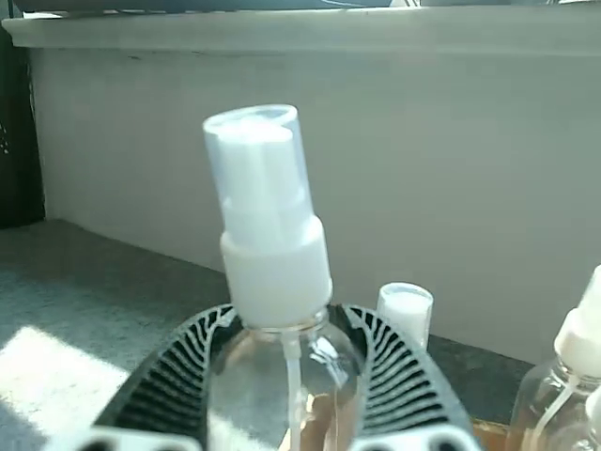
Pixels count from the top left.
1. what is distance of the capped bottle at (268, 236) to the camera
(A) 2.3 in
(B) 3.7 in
(B)
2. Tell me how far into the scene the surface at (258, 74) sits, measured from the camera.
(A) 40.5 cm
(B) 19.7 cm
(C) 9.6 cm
(A)
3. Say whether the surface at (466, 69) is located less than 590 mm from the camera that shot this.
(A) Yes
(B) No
(A)
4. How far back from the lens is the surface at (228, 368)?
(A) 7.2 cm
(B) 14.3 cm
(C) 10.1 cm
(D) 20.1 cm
(C)
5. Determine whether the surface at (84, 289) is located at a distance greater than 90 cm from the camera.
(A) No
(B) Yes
(A)
